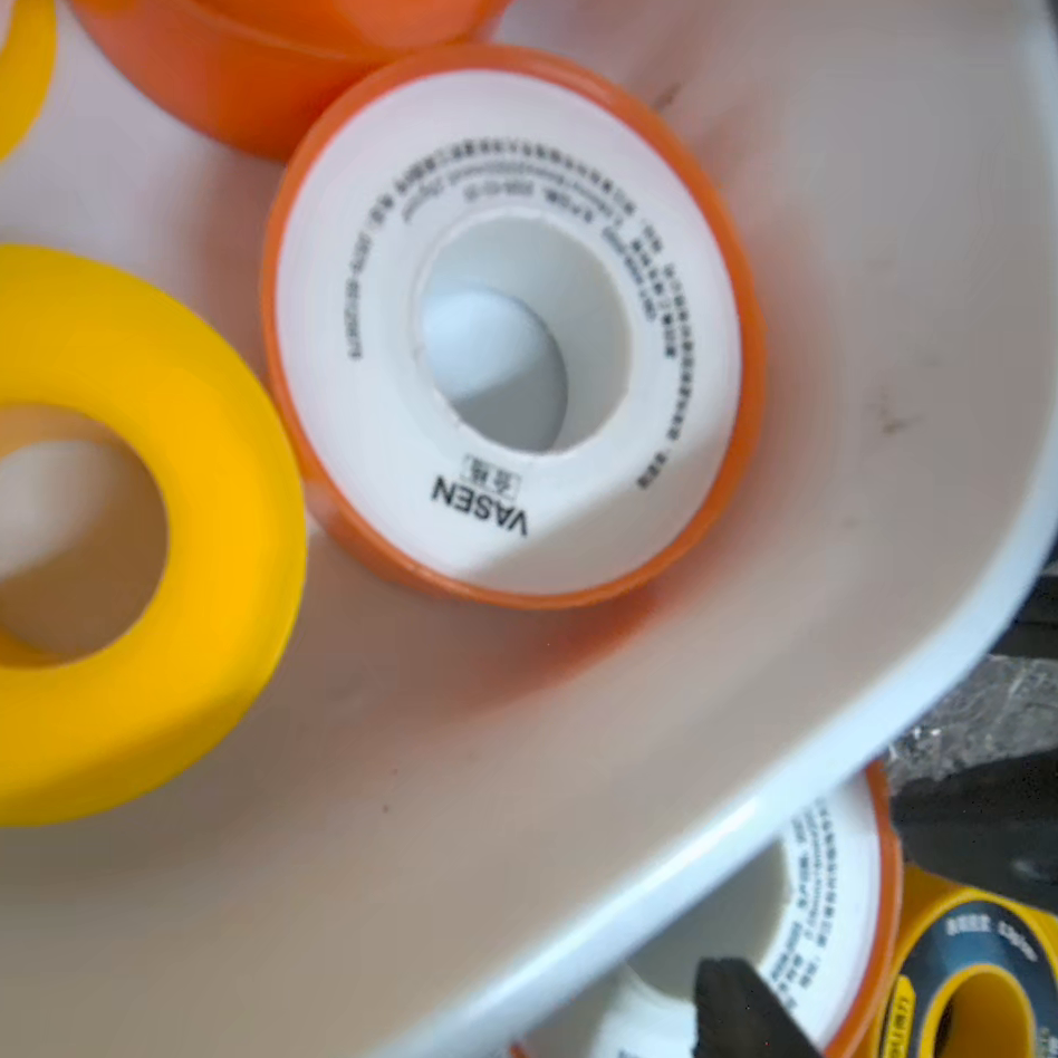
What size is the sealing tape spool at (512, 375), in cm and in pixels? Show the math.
Actual span ≈ 7.1 cm
Opposite edges: (512, 48), (512, 605)
Span in pixels = 605 − 48 = 557 px
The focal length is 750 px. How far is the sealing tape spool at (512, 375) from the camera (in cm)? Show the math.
Distance = focal length × actual span / span in pixels = 750 × 7.1 / 557 = 9.6 cm
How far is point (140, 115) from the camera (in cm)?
10.8
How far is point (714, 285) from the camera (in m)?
0.113
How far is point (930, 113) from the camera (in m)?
0.090
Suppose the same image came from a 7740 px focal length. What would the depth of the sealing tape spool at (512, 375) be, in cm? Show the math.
Distance = focal length × actual span / span in pixels = 7740 × 7.1 / 557 = 98.7 cm
